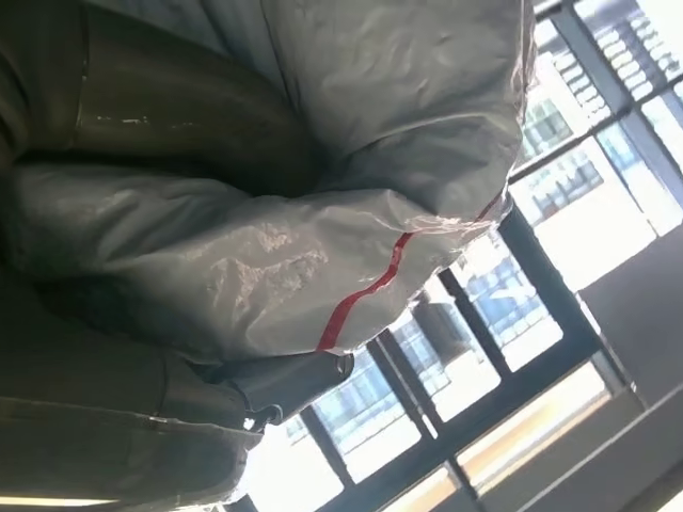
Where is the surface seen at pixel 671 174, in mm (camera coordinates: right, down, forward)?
(2035, -504, 2960)

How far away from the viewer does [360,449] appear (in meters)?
2.617

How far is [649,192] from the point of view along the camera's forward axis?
2.974 metres

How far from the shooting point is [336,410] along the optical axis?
8.758ft

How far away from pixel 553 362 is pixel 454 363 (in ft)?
1.930

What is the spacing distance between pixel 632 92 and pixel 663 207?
736mm

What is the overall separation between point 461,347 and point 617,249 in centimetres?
119.8

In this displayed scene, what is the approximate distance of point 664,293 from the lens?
2.857m

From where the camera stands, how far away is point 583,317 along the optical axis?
286.1cm

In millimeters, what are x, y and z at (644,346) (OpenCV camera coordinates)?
(1782, 534, 2809)

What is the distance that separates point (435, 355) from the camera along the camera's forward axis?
2813 millimetres

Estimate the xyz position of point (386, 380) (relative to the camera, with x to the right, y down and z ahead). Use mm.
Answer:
(264, 738, 2738)

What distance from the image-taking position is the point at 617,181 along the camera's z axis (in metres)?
3.012

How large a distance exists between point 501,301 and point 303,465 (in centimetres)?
154.0

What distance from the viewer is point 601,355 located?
2.839 metres

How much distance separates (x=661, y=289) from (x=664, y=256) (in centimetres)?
20.5

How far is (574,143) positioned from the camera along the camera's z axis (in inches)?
119.15

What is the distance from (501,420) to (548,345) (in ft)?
1.790
